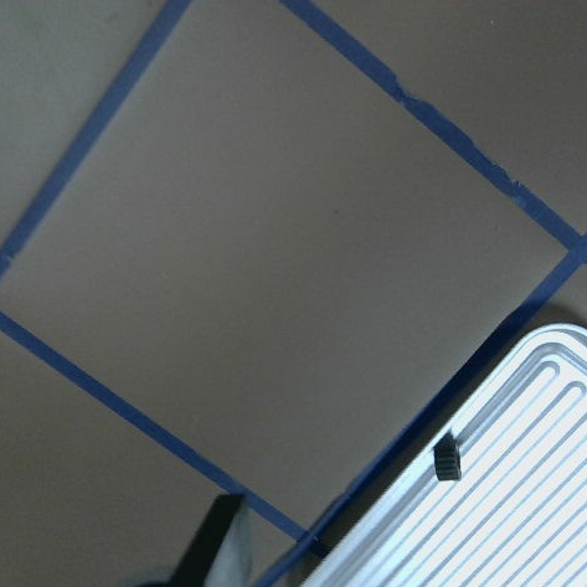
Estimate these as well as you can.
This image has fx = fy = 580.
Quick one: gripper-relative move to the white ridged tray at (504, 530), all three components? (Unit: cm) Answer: 6.7 to the right, then 10.4 down, then 17.9 forward
